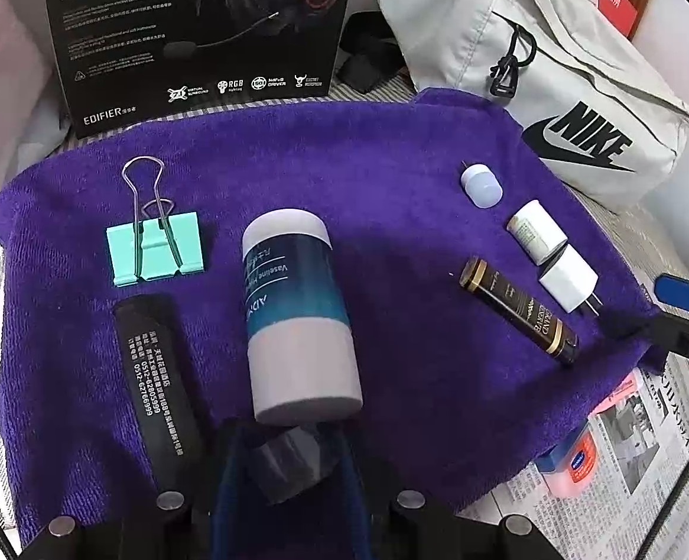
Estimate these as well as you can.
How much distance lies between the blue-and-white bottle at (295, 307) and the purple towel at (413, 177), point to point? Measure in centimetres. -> about 15.1 centimetres
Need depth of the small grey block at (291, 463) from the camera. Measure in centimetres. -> about 9.3 centimetres
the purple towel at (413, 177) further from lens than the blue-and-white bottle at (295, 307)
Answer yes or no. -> yes
